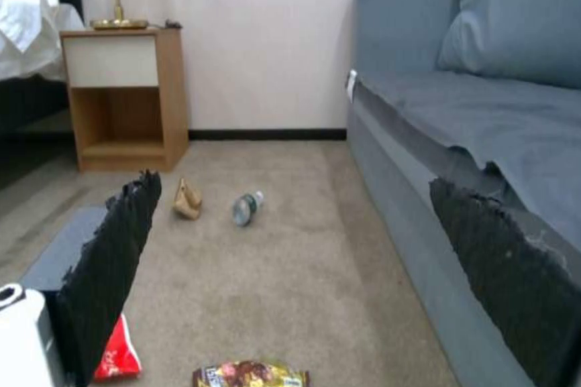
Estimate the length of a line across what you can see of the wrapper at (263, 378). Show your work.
Physical span ≈ 20.7 cm
Edge pixels: (192, 378), (308, 379)
Apparent span = √((308 - 192)² + (379 - 378)²) = 116 px
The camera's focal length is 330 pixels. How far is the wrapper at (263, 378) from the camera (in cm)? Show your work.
Distance from the camera = focal length · physical span / apparent span = 330 · 20.7 / 116 = 58.9 cm
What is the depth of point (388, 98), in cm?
91.4
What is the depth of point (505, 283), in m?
0.09
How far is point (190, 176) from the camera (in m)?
1.36
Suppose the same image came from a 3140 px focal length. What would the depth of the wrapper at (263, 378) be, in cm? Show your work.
Distance from the camera = focal length · physical span / apparent span = 3140 · 20.7 / 116 = 560.3 cm
